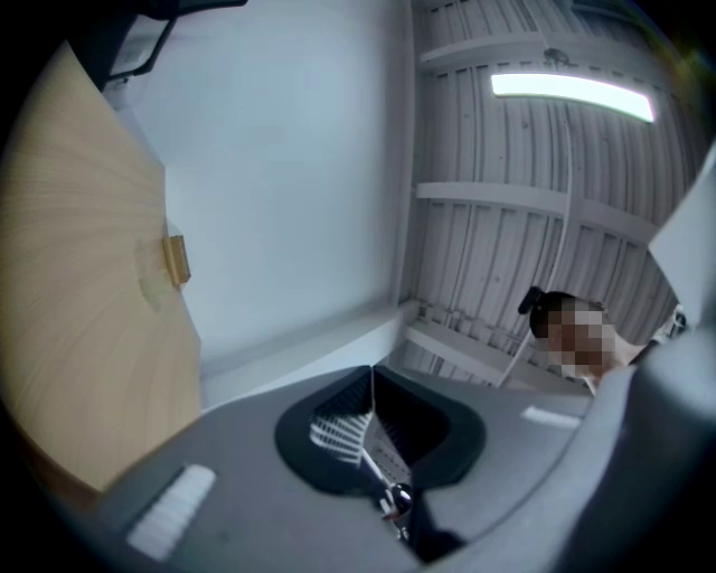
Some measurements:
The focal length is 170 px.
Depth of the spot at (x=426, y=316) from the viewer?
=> 77.0 inches from the camera.
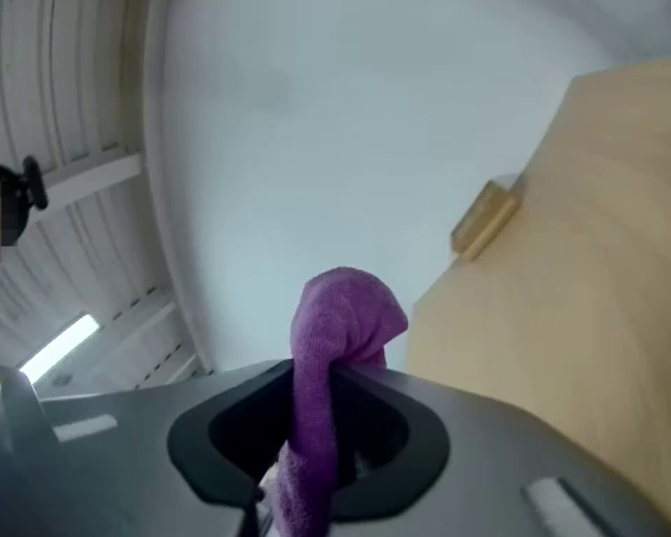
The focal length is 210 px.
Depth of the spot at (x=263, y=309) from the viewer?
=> 56.2 inches from the camera.
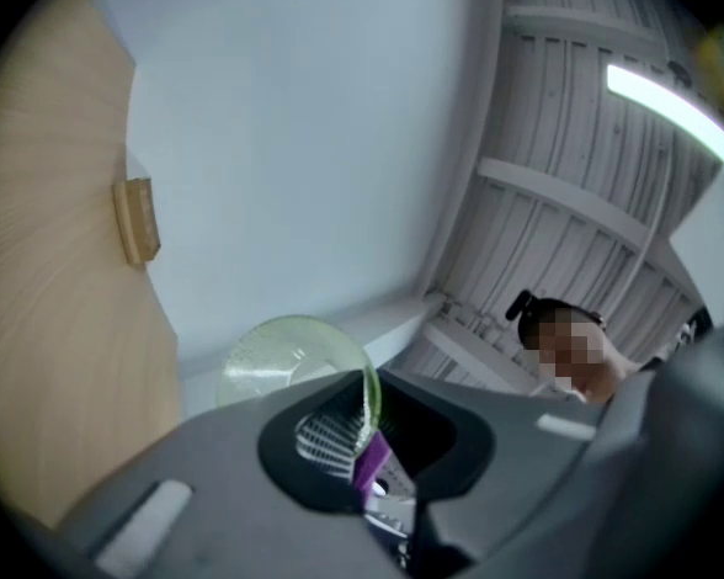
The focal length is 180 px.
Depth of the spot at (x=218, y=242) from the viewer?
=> 21.0 inches from the camera.
